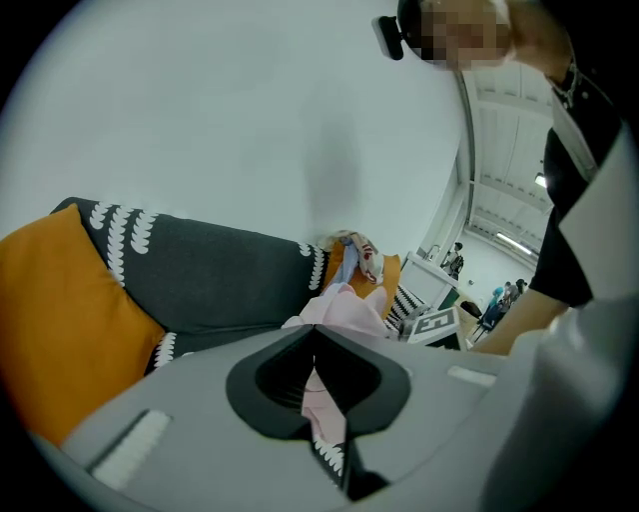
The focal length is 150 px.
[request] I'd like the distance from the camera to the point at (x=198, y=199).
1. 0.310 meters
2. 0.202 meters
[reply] 1
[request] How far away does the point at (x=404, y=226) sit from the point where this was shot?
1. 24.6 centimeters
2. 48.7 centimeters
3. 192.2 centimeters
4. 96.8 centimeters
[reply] 4
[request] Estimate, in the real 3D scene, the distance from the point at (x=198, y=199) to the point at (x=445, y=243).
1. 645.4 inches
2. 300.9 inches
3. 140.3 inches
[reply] 3
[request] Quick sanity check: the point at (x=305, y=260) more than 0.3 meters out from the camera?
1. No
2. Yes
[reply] 2
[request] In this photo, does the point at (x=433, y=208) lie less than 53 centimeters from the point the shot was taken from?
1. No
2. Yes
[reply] 1
